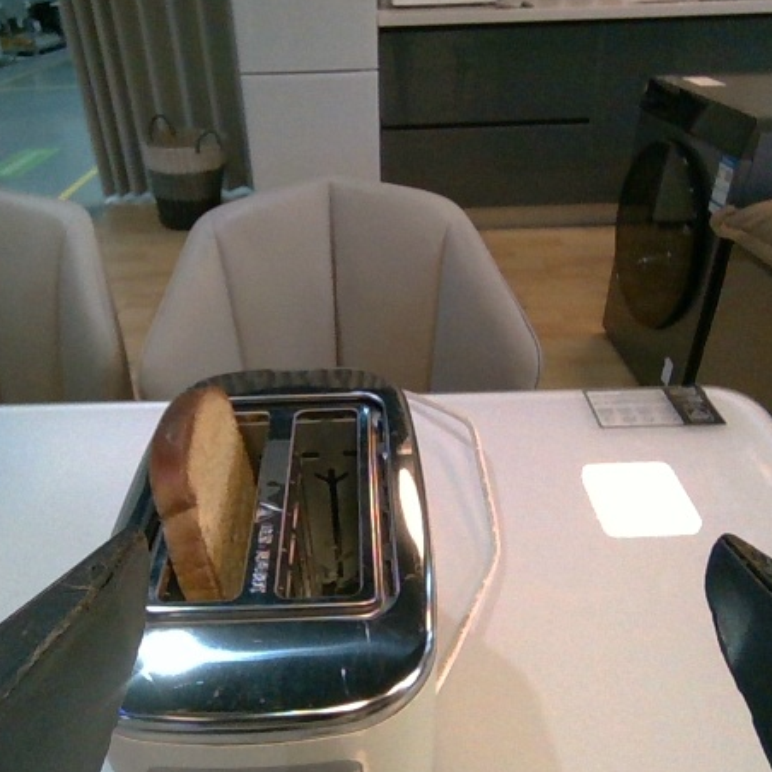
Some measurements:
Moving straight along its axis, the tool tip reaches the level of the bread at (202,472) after 182 millimeters.
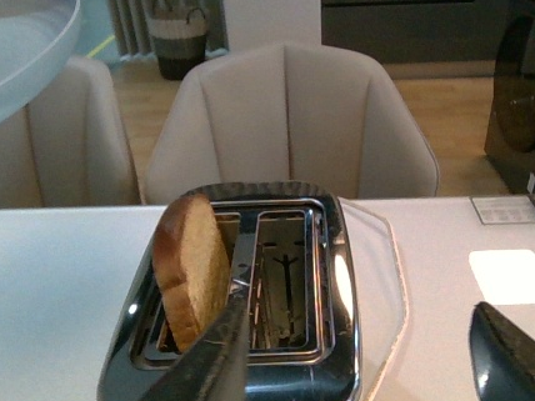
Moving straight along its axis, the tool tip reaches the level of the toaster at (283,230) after 270 millimeters.
